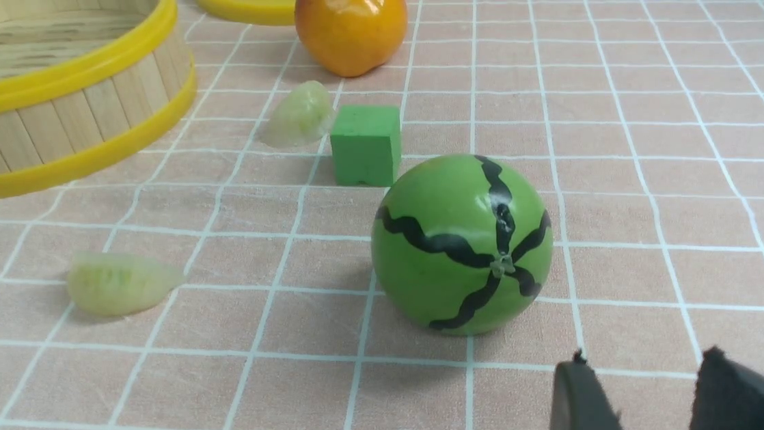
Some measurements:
<question>To look directly at the green dumplings, should a person sharing the camera's viewpoint turn right or left?</question>
<answer>Left</answer>
<question>To set a sponge in the opposite half of the image from the green dumplings, should the robot put it in the right or left half?</question>
<answer>Right</answer>
